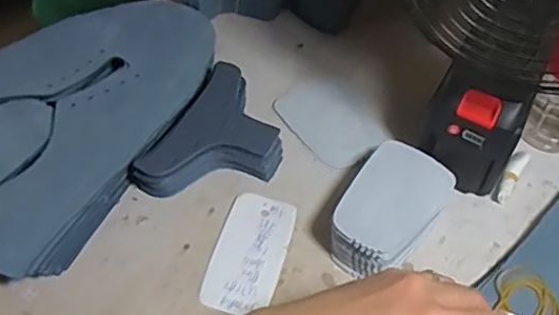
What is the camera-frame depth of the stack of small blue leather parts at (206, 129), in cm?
51.7
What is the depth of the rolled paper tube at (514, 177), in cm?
53.9
